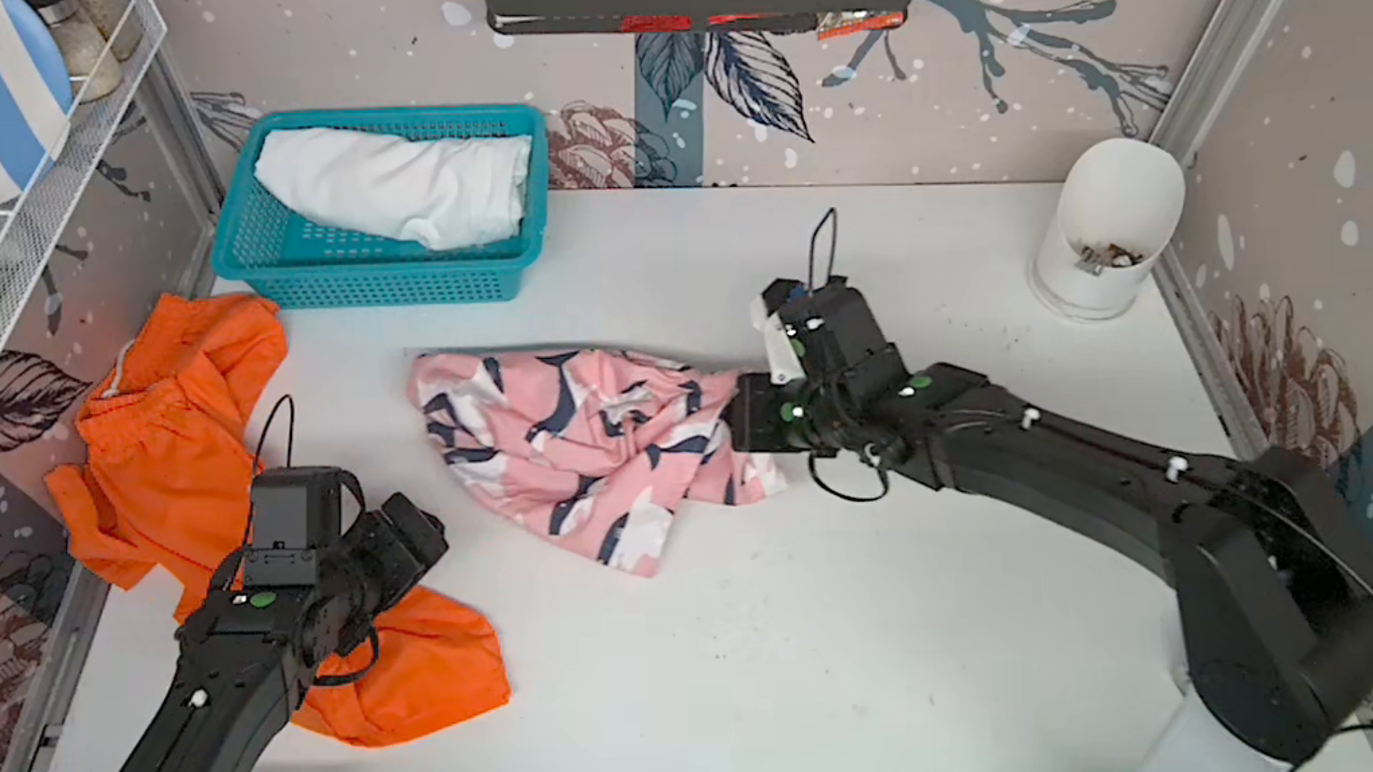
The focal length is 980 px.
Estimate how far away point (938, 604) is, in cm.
91.6
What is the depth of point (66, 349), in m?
0.99
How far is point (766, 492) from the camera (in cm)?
89.7
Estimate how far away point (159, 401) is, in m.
0.98
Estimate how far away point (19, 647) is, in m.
0.90
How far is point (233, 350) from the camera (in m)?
1.04
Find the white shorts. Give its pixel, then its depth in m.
(452, 193), 1.151 m
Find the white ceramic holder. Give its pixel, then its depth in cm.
(1120, 207), 105.1 cm
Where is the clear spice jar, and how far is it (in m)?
(97, 31), 0.866 m
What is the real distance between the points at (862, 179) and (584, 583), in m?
0.64
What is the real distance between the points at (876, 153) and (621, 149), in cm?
32.4
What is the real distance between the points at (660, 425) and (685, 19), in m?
0.38
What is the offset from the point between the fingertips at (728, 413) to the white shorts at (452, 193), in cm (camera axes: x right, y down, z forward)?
-30.1, -22.6, 23.5
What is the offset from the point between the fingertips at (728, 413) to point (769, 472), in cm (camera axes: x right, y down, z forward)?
3.4, 5.0, -2.5
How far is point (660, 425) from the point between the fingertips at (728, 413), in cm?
6.6
